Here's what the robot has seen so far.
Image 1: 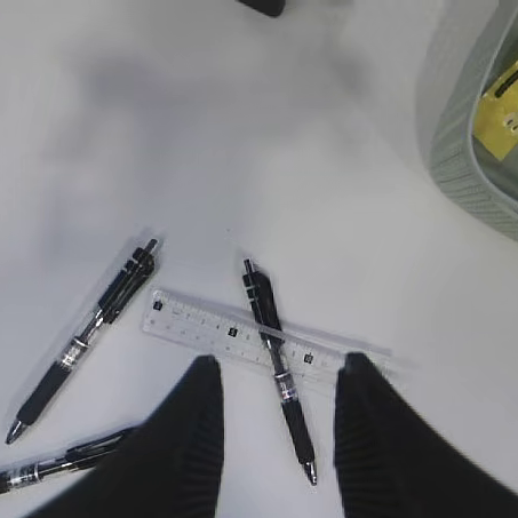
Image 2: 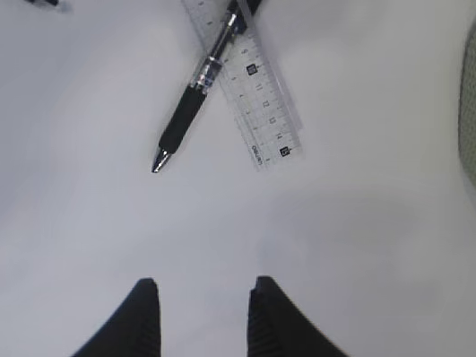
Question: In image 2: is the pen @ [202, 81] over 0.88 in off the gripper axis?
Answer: yes

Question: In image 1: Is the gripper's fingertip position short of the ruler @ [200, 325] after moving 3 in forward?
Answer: yes

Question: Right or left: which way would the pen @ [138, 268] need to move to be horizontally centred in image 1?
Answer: right

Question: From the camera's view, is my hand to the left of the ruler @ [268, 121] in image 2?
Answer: yes

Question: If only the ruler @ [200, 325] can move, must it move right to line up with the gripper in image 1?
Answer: yes

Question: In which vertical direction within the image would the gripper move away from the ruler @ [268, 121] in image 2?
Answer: down

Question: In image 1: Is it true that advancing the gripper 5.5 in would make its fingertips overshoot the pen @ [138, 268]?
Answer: no

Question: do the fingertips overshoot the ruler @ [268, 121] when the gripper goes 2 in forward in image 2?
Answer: no

